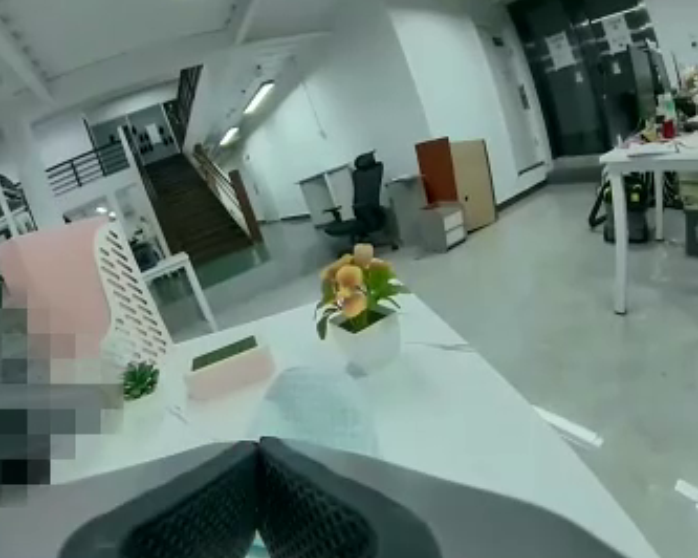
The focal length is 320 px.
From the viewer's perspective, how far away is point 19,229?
172.5 centimetres

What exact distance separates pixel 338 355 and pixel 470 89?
12.468 feet

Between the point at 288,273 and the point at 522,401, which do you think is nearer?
the point at 522,401

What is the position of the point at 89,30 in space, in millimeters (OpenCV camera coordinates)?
(-1938, -2080, 1579)

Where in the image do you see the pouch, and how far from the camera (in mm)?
(313, 414), 280 mm

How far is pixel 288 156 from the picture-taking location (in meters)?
4.792

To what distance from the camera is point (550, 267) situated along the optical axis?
2.132 m

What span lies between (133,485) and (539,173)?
4.950 metres

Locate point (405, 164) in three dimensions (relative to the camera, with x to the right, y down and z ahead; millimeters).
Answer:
(638, -1220, 3395)

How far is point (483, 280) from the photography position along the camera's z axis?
2.236m

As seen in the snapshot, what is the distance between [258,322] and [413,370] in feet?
1.241

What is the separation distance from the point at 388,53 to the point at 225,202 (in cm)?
328.0

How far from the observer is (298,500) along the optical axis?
0.261 ft

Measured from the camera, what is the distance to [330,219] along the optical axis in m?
4.082

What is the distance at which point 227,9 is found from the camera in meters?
2.339

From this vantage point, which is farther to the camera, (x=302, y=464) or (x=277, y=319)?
(x=277, y=319)

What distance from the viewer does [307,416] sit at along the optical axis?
0.279 metres

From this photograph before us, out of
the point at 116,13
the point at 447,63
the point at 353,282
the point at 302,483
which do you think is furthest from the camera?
the point at 447,63
